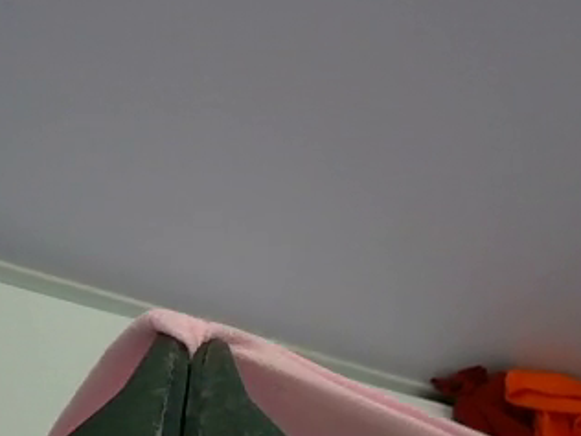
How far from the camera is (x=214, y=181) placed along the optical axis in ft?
2.654

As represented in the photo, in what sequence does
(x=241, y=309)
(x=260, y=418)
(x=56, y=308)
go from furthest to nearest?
1. (x=241, y=309)
2. (x=56, y=308)
3. (x=260, y=418)

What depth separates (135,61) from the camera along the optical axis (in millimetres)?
705

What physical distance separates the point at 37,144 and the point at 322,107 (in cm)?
30.6

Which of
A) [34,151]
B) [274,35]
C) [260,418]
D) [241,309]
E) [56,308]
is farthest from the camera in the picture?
[241,309]

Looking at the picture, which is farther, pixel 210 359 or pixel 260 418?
pixel 210 359

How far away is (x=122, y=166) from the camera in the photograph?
0.786 meters

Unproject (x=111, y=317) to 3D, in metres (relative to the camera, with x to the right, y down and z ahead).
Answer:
(-0.226, 0.125, 0.887)

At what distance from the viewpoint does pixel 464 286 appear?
950 millimetres

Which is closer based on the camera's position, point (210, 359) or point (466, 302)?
point (210, 359)

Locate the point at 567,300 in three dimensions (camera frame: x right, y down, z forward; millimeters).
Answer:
(365, 111, 981)

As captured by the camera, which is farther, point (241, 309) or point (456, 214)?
point (241, 309)

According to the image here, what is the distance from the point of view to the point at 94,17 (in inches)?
26.45

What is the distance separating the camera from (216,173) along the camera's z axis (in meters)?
0.801

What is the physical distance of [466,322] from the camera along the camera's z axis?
3.277 feet

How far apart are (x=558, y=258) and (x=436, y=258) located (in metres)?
0.153

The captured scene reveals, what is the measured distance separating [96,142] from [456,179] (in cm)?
40.1

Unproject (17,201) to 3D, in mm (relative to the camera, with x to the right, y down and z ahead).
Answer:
(-314, -19, 807)

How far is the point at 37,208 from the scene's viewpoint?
2.681ft

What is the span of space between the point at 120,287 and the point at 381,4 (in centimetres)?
47.4

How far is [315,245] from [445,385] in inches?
13.42

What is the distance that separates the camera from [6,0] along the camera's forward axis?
25.75 inches

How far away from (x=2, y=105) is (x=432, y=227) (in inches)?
19.86
